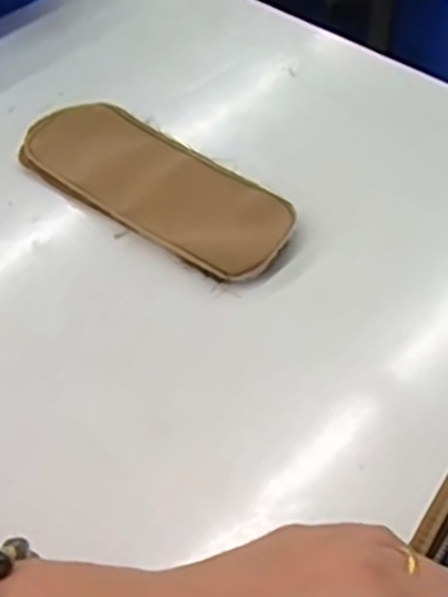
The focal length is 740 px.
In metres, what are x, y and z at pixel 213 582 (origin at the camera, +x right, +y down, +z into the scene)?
(-0.003, 0.094, 0.243)

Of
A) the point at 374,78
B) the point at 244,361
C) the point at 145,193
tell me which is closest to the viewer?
the point at 244,361

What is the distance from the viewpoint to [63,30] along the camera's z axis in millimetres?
581

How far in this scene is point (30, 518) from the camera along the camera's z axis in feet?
1.110

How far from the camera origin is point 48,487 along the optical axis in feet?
1.133

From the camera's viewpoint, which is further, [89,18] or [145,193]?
[89,18]

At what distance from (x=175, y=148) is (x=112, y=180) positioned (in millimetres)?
49

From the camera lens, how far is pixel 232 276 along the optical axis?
0.402 m

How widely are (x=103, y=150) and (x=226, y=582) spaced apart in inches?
12.06

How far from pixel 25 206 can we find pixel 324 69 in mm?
234

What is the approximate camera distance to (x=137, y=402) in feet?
1.205

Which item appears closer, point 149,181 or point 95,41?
point 149,181

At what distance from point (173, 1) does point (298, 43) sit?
0.394 ft

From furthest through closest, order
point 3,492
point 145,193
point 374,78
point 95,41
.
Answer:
point 95,41
point 374,78
point 145,193
point 3,492

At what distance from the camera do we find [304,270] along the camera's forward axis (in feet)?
1.347

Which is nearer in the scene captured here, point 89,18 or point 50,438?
point 50,438

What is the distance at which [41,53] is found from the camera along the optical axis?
0.562m

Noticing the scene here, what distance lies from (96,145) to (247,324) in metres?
0.168

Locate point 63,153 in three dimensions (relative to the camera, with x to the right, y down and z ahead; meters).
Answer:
(-0.104, -0.094, 0.473)

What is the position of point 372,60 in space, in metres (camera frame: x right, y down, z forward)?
(0.103, -0.165, 0.520)

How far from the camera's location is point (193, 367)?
1.243 ft

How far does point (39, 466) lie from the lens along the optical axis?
34.9 centimetres

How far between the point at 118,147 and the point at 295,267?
0.483ft
